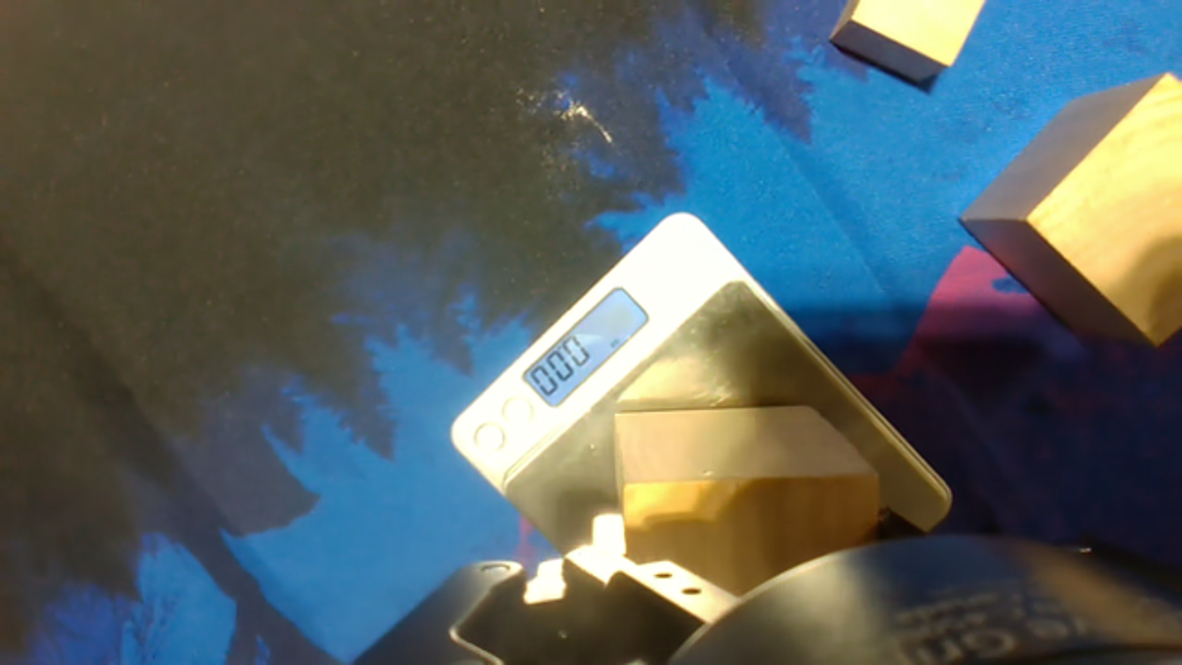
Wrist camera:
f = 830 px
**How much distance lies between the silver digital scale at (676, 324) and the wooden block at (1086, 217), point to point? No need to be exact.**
112mm.

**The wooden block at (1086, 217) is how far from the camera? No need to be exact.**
210mm.

